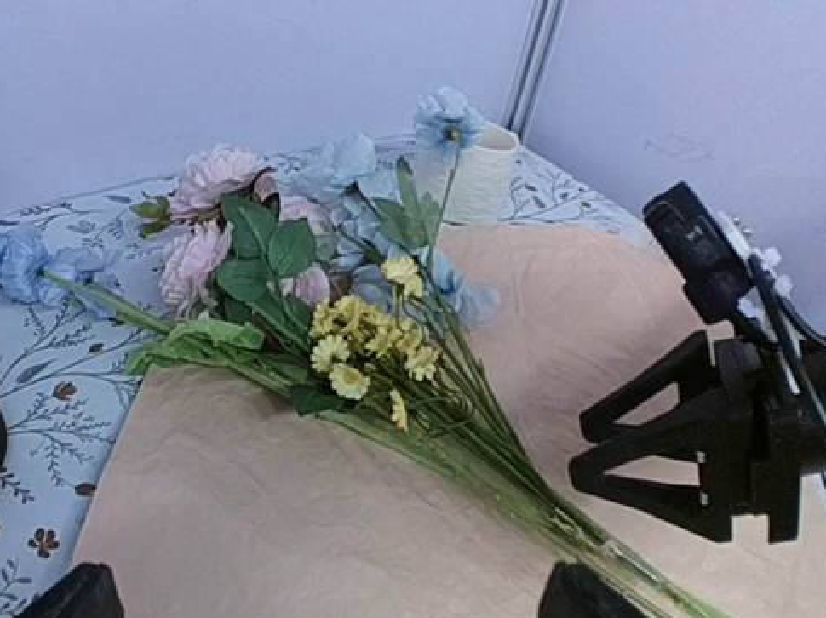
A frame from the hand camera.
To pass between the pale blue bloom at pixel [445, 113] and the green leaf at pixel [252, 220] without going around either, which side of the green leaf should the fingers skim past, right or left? right
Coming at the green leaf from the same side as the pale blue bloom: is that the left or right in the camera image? right
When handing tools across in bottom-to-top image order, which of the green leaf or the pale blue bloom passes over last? the pale blue bloom
